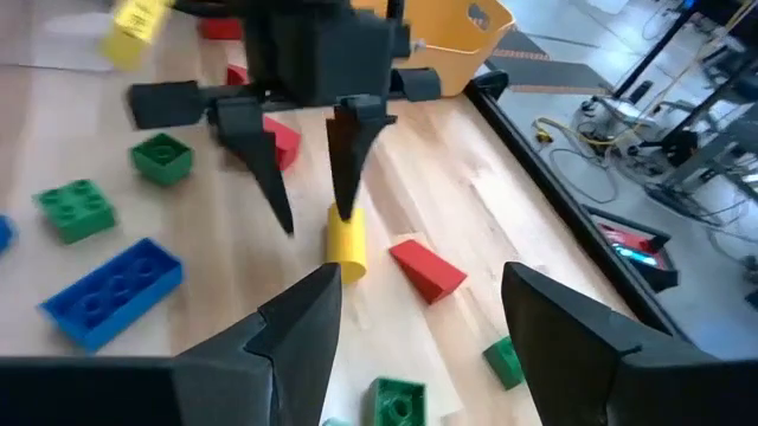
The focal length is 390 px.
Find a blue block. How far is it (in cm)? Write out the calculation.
Position in the image: (92, 309)
Endpoints: (98, 268), (135, 319)
Span in pixels = √((135 − 98)² + (319 − 268)²) = 63 px
True span ≈ 3.6 cm
Depth = focal length × true span / span in pixels = 390 × 3.6 / 63 = 22.3 cm
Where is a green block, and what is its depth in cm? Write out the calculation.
Position in the image: (77, 208)
Endpoints: (66, 185), (87, 235)
Span in pixels = √((87 − 66)² + (235 − 185)²) = 54 px
True span ≈ 3.7 cm
Depth = focal length × true span / span in pixels = 390 × 3.7 / 54 = 26.7 cm
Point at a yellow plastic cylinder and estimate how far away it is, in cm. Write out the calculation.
Position in the image: (346, 232)
Endpoints: (327, 244), (365, 244)
Span in pixels = 365 − 327 = 38 px
True span ≈ 2.9 cm
Depth = focal length × true span / span in pixels = 390 × 2.9 / 38 = 29.8 cm
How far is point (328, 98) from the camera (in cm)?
18.0
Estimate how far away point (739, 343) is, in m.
1.807
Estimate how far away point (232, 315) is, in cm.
25.2
